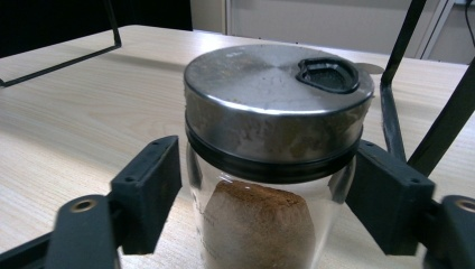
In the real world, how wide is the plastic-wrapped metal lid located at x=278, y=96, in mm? ~40 mm
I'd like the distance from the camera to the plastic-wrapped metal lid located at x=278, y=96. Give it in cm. ~5.1 cm
